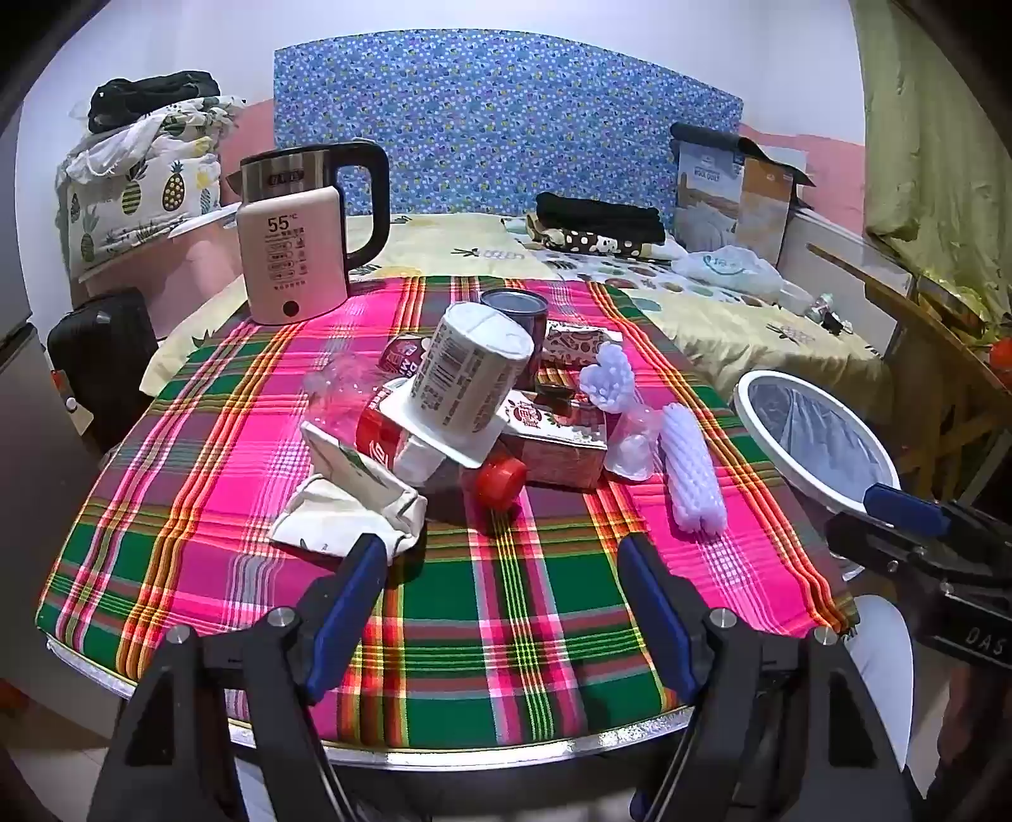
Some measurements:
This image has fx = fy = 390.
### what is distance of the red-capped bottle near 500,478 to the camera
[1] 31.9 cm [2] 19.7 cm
[2] 19.7 cm

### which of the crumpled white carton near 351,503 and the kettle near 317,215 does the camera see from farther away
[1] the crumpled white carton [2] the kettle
[2] the kettle

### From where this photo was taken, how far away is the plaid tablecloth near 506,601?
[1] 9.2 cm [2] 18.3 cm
[2] 18.3 cm

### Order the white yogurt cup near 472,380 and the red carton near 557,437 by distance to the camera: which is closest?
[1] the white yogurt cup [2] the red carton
[1] the white yogurt cup

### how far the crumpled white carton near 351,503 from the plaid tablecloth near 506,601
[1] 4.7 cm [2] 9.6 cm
[2] 9.6 cm

